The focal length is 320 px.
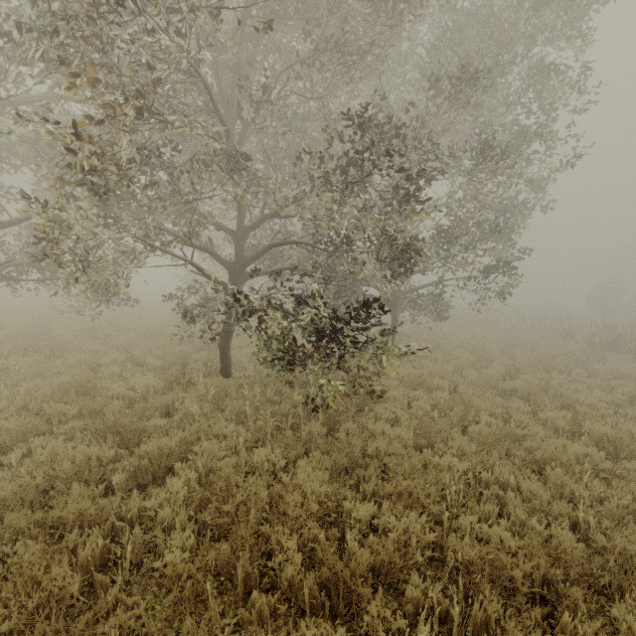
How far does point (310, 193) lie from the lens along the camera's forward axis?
267 inches

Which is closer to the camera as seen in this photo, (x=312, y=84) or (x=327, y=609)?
(x=327, y=609)

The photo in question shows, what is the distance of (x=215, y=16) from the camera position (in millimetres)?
4496

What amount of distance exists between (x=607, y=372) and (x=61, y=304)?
2896cm

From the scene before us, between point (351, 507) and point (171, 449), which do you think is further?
point (171, 449)

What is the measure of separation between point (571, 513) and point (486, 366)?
8.24 m

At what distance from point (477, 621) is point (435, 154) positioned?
7896 millimetres

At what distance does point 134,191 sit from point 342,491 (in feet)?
24.8

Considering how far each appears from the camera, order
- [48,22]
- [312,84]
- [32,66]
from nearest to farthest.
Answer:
1. [48,22]
2. [32,66]
3. [312,84]

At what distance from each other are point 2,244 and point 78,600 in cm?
1097

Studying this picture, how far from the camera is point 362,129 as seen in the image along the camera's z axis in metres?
5.36

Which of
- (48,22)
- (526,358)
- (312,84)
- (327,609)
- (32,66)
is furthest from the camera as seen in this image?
(526,358)

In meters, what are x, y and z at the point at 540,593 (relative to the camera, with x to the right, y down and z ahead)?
(2.33, 2.89, 3.34)

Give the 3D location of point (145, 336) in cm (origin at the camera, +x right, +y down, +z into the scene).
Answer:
(-703, 75, 1296)

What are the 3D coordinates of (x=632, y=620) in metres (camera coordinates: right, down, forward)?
(2.73, 2.63, 2.76)

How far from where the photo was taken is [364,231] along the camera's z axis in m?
6.73

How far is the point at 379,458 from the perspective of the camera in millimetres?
5484

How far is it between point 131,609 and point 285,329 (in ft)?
13.4

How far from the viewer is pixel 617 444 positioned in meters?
6.13

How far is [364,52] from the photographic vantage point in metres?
7.27

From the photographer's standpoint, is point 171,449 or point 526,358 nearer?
point 171,449

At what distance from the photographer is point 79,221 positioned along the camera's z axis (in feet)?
18.3

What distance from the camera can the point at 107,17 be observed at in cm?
372
